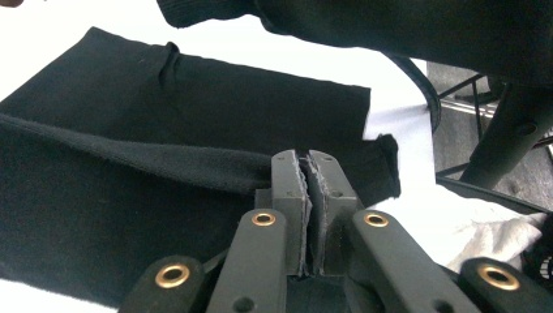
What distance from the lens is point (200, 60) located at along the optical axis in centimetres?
30.3

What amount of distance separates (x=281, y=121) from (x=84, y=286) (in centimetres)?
18.6

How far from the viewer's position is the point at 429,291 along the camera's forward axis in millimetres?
50

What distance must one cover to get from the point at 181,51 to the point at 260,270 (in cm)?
31.7

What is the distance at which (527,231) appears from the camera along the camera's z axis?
10.17 inches

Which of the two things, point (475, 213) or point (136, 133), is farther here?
point (475, 213)

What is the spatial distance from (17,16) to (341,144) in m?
0.417

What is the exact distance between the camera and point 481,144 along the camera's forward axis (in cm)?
43.4

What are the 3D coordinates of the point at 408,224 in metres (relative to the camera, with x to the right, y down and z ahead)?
(0.098, 0.051, 0.209)

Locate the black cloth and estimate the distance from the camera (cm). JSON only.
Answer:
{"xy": [131, 131], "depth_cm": 24.3}

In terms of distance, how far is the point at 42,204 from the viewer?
18.6 cm

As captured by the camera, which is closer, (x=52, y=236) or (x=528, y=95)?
(x=52, y=236)

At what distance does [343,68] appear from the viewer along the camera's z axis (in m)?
0.314

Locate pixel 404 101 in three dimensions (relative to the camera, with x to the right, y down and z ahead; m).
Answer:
(0.131, -0.057, 0.288)

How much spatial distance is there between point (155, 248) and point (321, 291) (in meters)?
0.110

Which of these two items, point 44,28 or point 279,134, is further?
point 44,28

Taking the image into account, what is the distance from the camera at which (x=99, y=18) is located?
0.350 m

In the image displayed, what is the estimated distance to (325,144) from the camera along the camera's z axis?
0.244m
